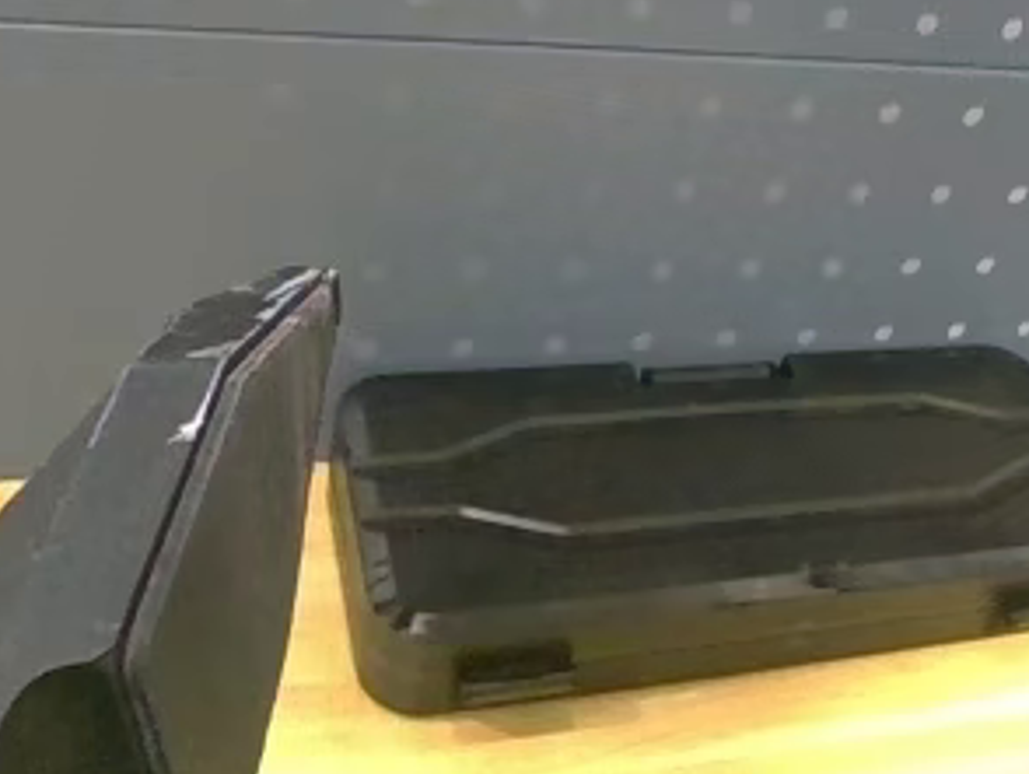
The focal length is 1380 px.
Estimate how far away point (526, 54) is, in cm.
30.9
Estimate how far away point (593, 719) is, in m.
0.333
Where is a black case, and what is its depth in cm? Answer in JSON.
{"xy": [551, 530], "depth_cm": 32.9}
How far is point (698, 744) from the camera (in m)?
0.335
